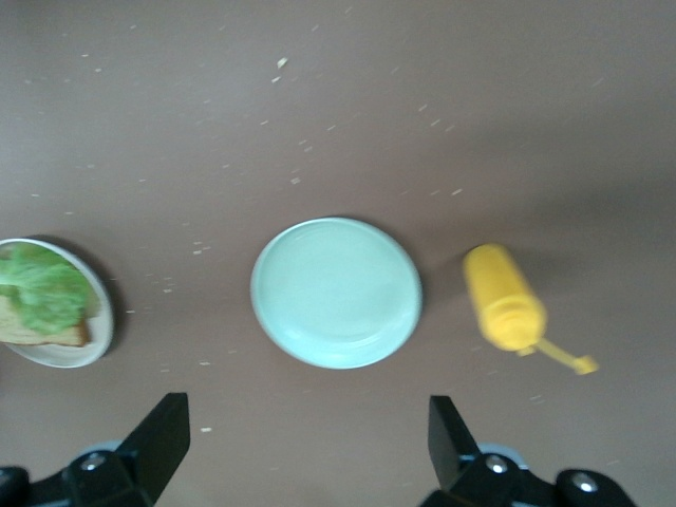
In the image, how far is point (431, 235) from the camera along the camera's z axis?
1.521ft

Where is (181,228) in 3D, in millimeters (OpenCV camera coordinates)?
(-198, -33, 506)

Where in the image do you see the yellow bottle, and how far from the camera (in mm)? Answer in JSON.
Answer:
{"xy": [505, 307], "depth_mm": 338}

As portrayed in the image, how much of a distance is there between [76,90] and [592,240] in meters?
0.60

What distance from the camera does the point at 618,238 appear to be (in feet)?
1.42

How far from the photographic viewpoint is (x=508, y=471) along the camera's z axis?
0.10 m

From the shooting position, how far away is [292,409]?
23.19 inches

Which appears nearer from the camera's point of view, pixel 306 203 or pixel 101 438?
pixel 306 203

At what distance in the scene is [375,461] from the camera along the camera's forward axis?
0.60 meters

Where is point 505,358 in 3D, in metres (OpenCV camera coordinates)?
(0.206, 0.129, 0.510)

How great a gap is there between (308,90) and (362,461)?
1.697 ft

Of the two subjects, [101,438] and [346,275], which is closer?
[346,275]

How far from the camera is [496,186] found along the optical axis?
0.43m

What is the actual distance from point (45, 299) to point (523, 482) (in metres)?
0.63

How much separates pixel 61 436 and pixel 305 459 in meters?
0.42

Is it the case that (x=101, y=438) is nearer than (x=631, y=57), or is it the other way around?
(x=631, y=57)

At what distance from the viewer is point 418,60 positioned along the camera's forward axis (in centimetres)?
39.9

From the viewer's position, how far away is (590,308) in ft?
1.54
